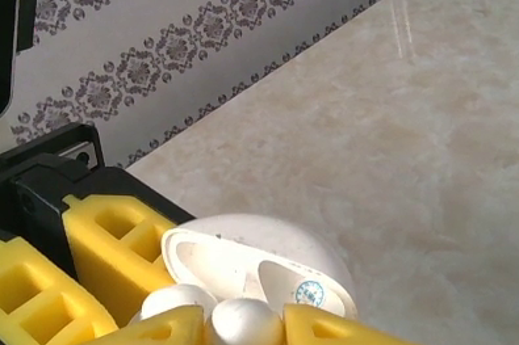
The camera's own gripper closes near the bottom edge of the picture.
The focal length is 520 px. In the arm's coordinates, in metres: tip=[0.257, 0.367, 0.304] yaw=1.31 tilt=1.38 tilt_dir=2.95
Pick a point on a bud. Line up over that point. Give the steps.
Bud: at (245, 344)
Where the gripper would land: (245, 331)
Error right in the picture ≈ 0.003 m
Error up in the picture ≈ -0.008 m
Picture right, in the arm's axes = (cos(yaw), sin(yaw)) = (cos(1.31), sin(1.31)) = (0.258, 0.966)
Picture up, in the arm's axes = (-sin(yaw), cos(yaw)) = (-0.966, 0.258)
Move = error right · picture right + error up · picture up = 0.003 · (0.258, 0.966) + (-0.008) · (-0.966, 0.258) = (0.009, 0.001) m
Target = tip + move = (0.257, 0.367) + (0.009, 0.001) = (0.266, 0.368) m
Distance to move = √(0.009² + 0.001²) = 0.009 m
Lined up already (within 0.02 m)? 0.009 < 0.02, so yes
